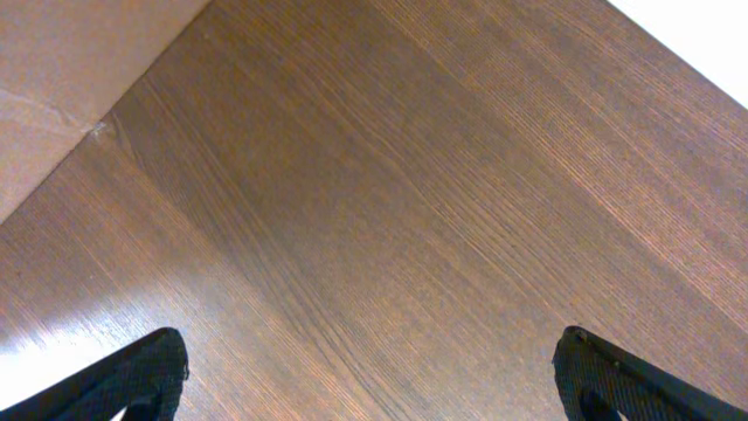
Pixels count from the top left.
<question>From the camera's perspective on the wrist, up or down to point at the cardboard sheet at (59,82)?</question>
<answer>up</answer>
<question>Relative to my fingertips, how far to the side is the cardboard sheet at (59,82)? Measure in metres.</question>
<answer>left 0.285m</answer>
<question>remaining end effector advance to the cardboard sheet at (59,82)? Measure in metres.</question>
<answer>around 0.282m</answer>
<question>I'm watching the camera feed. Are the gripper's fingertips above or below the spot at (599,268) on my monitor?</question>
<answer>below</answer>
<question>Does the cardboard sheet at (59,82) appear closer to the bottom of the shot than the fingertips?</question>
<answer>no</answer>
